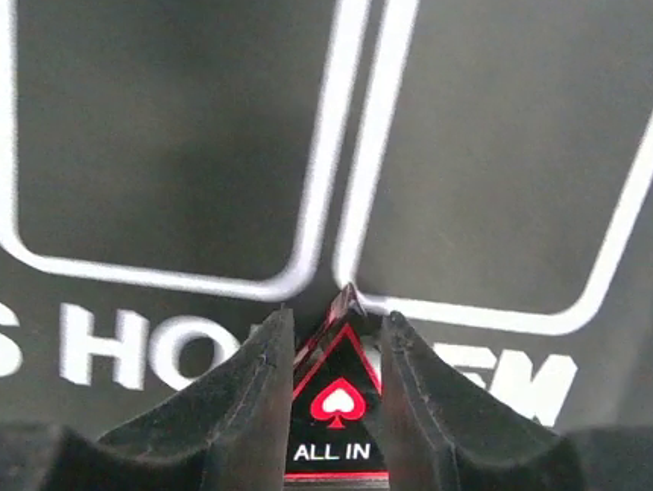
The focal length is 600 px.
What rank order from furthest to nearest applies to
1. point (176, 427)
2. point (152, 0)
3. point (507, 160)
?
point (507, 160)
point (152, 0)
point (176, 427)

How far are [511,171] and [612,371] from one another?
0.073 m

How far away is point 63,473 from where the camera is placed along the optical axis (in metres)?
0.035

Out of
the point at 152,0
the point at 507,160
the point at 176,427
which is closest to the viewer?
the point at 176,427

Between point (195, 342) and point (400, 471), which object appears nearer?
point (400, 471)

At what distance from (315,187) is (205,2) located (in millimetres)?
45

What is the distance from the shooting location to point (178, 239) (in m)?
0.140

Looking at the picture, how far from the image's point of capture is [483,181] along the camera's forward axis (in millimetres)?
142

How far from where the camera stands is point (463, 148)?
0.138 m

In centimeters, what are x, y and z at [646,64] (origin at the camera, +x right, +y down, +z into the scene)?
(7.4, -4.2, 13.4)

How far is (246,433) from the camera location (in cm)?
7.7

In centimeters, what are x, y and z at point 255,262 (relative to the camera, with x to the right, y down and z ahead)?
(-1.7, 0.4, 14.5)

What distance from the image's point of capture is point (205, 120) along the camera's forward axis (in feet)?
0.425

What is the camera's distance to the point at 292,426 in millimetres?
153

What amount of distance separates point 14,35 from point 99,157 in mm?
28

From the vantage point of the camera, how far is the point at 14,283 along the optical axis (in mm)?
140

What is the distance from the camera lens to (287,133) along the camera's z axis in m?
0.132

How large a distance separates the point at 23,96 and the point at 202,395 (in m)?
0.076

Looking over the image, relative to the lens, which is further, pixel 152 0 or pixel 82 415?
pixel 82 415

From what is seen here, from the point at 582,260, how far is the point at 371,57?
7.7 centimetres

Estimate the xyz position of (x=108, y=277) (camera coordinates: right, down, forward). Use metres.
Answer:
(-0.052, 0.008, 0.142)

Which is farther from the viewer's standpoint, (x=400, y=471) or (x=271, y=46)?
(x=271, y=46)
